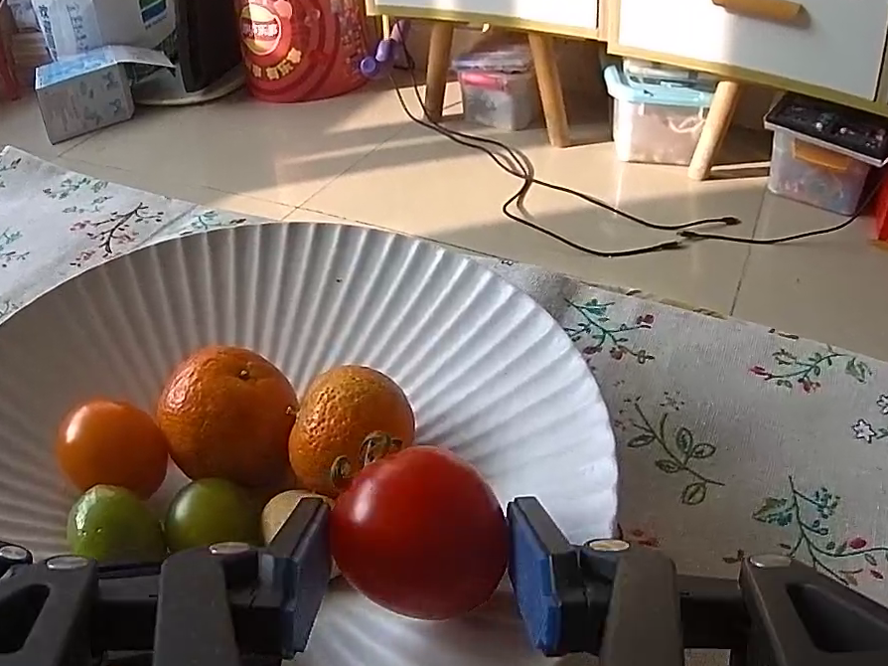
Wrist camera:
1. Reply with right or left: which side of the red tomato @ (420,539) is the floral cloth @ (833,472) on in the image?
right
2. In which horizontal direction must the green fruit @ (111,526) be translated to be centred in the frame?
right
3. Is the red tomato @ (420,539) narrower than 0.08 m or not? Reply YES or NO.
YES
4. depth check: moving the floral cloth @ (833,472) to the red tomato @ (420,539), does it go closer to the camera or farther from it?
closer
